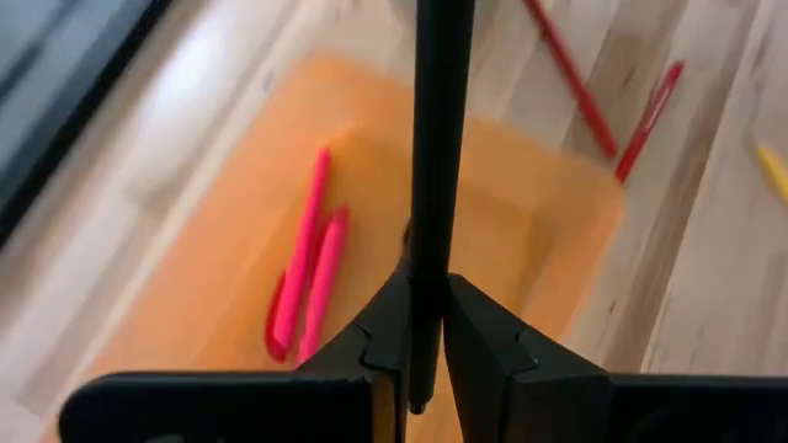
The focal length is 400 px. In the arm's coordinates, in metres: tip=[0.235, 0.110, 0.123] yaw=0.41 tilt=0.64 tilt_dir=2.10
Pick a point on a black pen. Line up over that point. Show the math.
Black pen: at (437, 148)
Where the gripper would land: (433, 294)
Error right in the picture: about 0.002 m
Error up in the picture: about 0.024 m
Picture right, in the arm's axes = (cos(yaw), sin(yaw)) = (cos(0.41), sin(0.41)) = (0.917, 0.399)
Picture up, in the arm's axes = (-sin(yaw), cos(yaw)) = (-0.399, 0.917)
Move = error right * picture right + error up * picture up = 0.002 * (0.917, 0.399) + 0.024 * (-0.399, 0.917) = (-0.008, 0.023) m
Goal = tip + move = (0.235, 0.110) + (-0.008, 0.023) = (0.227, 0.133) m
Length of the move = sqrt((-0.008)^2 + 0.023^2) = 0.024 m
Lined up before the move (within 0.02 m)? 0.024 >= 0.02, so no
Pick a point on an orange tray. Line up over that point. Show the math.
Orange tray: at (517, 197)
Where the gripper would land: (433, 294)
Error right in the picture: about 0.056 m
Error up in the picture: about 0.076 m
Picture right, in the arm's axes = (cos(yaw), sin(yaw)) = (cos(0.41), sin(0.41)) = (0.917, 0.399)
Picture up, in the arm's axes = (-sin(yaw), cos(yaw)) = (-0.399, 0.917)
Move = error right * picture right + error up * picture up = 0.056 * (0.917, 0.399) + 0.076 * (-0.399, 0.917) = (0.021, 0.092) m
Goal = tip + move = (0.235, 0.110) + (0.021, 0.092) = (0.256, 0.202) m
Length of the move = sqrt(0.021^2 + 0.092^2) = 0.094 m
Lined up before the move (within 0.02 m)? 0.094 >= 0.02, so no
